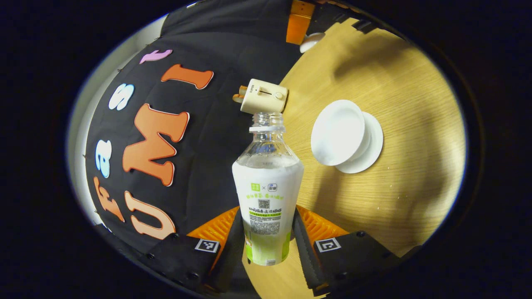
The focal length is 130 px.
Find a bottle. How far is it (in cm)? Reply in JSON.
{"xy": [268, 165], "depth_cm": 8.8}
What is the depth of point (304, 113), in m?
0.370
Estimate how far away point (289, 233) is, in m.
0.112
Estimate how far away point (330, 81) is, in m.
0.263
